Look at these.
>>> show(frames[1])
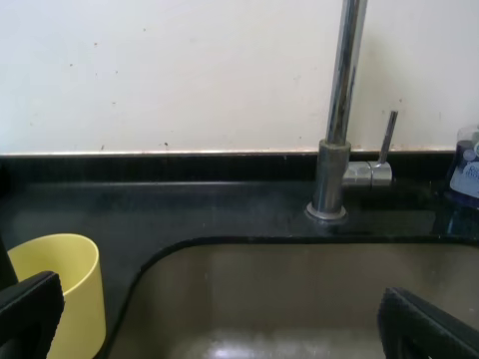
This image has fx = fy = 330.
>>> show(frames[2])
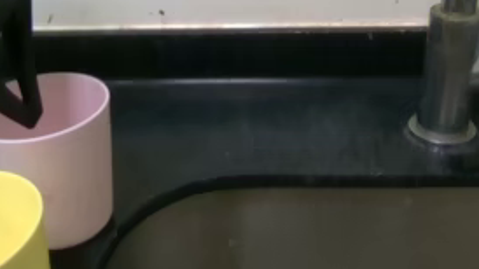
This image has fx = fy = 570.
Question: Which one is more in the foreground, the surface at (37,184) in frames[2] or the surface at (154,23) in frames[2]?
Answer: the surface at (37,184) in frames[2]

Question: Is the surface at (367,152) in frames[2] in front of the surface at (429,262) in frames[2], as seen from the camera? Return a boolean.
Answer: False

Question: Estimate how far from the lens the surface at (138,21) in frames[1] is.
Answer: I'd say 46.1 cm.

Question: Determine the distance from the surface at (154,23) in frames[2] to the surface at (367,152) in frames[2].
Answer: Straight line: 24.1 cm.

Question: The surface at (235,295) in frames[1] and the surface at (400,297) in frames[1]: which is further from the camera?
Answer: Probably the surface at (235,295) in frames[1].

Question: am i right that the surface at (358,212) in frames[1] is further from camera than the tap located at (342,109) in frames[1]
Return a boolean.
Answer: True

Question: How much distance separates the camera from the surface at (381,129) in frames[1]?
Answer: Looks like 54.3 cm.

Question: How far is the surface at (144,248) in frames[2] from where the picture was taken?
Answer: Close to 36.6 cm.

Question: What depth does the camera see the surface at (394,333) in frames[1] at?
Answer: The depth is 9.2 cm.

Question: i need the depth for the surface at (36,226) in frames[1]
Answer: 42.6 cm from the camera.

